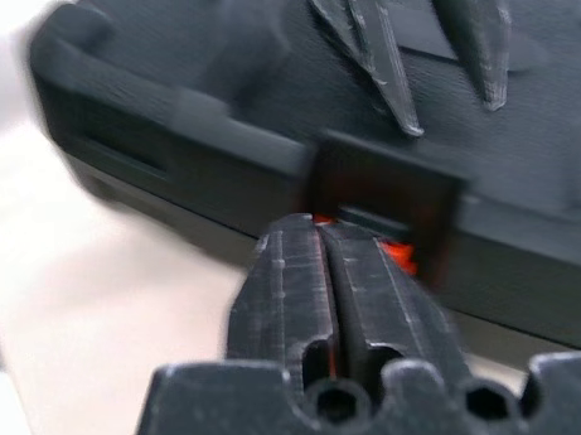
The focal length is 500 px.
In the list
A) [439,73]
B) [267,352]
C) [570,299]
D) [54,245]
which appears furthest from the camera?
[54,245]

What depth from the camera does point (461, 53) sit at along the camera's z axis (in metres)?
0.137

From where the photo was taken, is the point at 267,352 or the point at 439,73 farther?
the point at 439,73

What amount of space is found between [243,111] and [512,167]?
2.74 inches

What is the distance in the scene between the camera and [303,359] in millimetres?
62

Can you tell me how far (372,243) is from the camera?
8.8 centimetres

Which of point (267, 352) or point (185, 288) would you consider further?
point (185, 288)

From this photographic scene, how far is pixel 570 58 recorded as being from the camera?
0.161 m

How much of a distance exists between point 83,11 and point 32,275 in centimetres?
8.8

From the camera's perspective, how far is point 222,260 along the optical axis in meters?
0.174

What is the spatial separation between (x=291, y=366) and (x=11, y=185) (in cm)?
17.5

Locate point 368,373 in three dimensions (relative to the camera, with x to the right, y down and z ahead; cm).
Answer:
(1.0, 2.0, 6.4)

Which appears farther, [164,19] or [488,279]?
[164,19]

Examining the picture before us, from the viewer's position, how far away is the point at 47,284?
16.7 cm

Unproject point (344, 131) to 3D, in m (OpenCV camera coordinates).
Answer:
(0.014, -0.022, 0.129)

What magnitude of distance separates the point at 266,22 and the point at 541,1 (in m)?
0.101

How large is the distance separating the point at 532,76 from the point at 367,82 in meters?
0.058

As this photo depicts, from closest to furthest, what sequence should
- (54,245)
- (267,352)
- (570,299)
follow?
(267,352), (570,299), (54,245)

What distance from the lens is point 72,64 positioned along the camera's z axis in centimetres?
14.6

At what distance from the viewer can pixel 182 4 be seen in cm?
16.4

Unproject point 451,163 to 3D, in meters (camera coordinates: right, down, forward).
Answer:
(0.040, -0.013, 0.125)

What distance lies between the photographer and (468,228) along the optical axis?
11.7 cm

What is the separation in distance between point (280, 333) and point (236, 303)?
10mm
